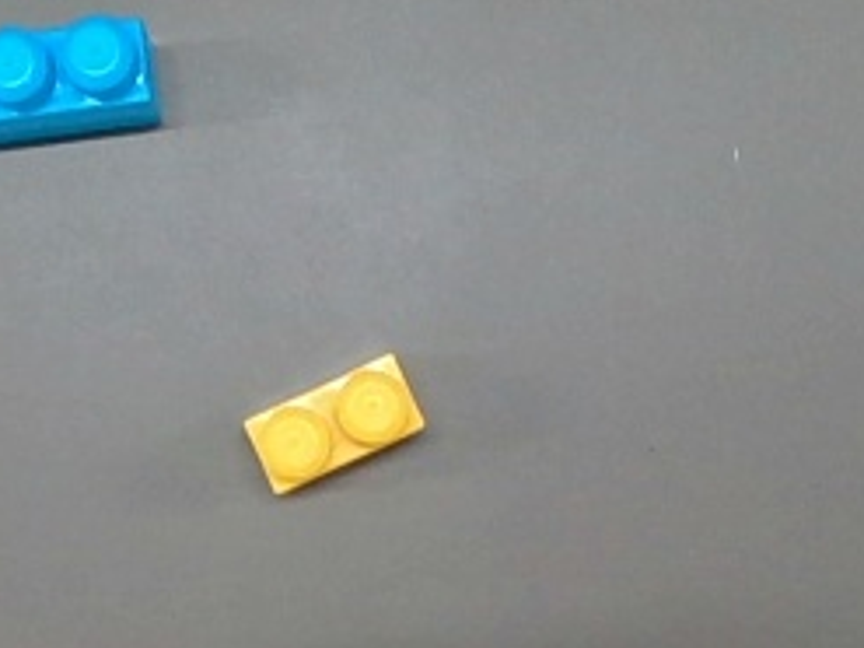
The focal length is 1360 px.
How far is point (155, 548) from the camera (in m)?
0.551
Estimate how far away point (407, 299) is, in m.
0.542
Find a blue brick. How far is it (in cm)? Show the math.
Position in the image: (15, 85)
Endpoints: (16, 29), (31, 140)
Apparent span = √((31 - 16)² + (140 - 29)²) = 112 px
True span ≈ 4.4 cm
Distance = focal length · true span / apparent span = 1360 · 4.4 / 112 = 53.4 cm
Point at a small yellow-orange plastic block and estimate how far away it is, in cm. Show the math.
Position in the image: (358, 411)
Endpoints: (258, 460), (411, 389)
Apparent span = √((411 - 258)² + (460 - 389)²) = 169 px
True span ≈ 6.3 cm
Distance = focal length · true span / apparent span = 1360 · 6.3 / 169 = 50.7 cm
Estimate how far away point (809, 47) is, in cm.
53.0
